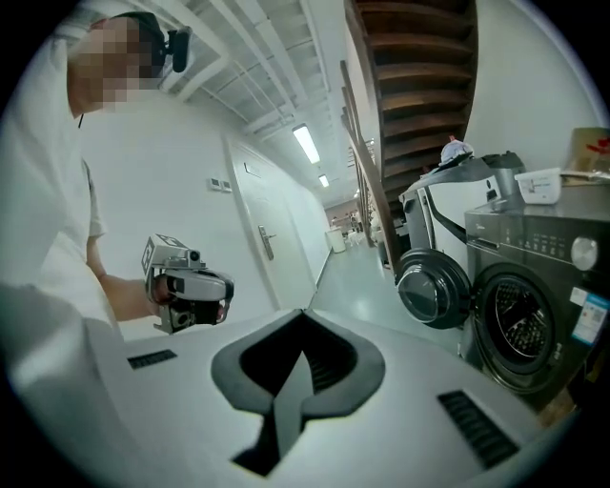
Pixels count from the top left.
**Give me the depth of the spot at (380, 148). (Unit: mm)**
1233 mm

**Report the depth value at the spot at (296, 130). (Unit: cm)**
160.9 cm

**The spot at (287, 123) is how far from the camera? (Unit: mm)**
1568 mm

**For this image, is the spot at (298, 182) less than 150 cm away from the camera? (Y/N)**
N

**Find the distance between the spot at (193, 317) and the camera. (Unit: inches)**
7.0 in

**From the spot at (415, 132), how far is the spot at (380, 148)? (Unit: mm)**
469 mm

